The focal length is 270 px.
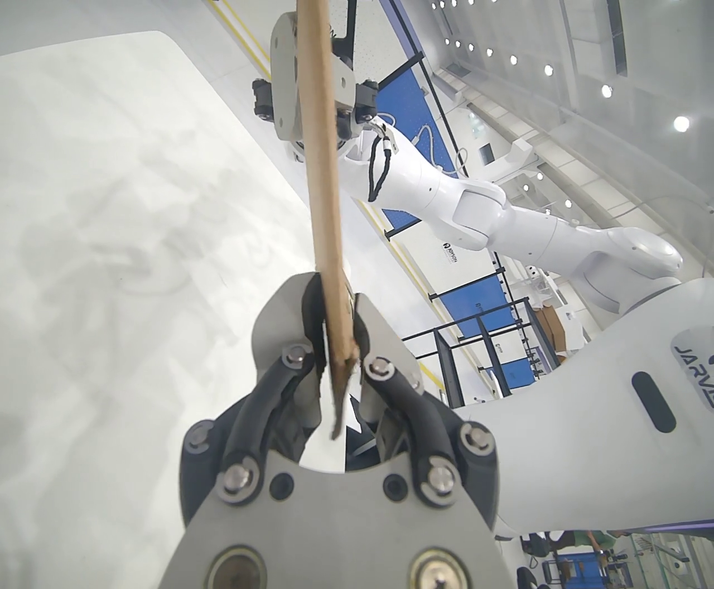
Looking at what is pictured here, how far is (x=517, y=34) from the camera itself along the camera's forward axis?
4.020 m

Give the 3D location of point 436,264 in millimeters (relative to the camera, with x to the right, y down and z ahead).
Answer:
(1322, -478, 3687)

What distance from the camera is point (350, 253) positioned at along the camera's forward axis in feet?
7.763

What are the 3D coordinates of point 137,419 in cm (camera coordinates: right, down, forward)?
(-16.7, 9.9, 21.0)

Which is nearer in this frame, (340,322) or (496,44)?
(340,322)

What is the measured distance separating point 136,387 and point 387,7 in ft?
9.616

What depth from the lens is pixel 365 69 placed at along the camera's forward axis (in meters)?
2.230

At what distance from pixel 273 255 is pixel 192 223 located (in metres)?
0.143

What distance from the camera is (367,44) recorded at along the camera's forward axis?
6.867 ft

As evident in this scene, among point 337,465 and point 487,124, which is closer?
point 337,465

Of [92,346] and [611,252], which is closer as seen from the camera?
[92,346]

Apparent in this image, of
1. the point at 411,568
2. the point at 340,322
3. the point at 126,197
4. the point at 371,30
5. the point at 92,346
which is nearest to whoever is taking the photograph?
the point at 411,568

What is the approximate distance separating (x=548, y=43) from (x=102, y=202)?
6.134m

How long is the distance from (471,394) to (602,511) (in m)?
3.639

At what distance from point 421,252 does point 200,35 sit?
3.059 m

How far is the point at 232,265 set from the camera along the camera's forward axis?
0.363 metres

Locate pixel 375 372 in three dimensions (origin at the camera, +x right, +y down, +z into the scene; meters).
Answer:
(0.011, 0.024, 0.086)

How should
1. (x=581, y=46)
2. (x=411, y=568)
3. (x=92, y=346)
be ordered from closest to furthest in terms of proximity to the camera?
(x=411, y=568) → (x=92, y=346) → (x=581, y=46)

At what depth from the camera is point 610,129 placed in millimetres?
3595

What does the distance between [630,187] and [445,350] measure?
13.414ft

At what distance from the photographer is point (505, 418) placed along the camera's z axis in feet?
1.405

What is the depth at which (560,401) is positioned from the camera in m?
0.361

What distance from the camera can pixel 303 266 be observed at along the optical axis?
1.733ft
